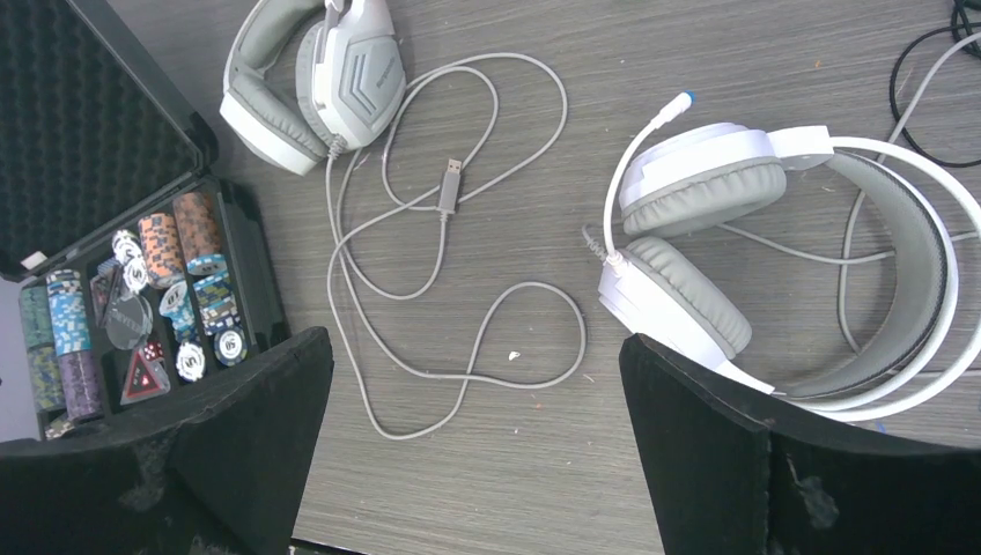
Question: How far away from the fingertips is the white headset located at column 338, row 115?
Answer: 324 millimetres

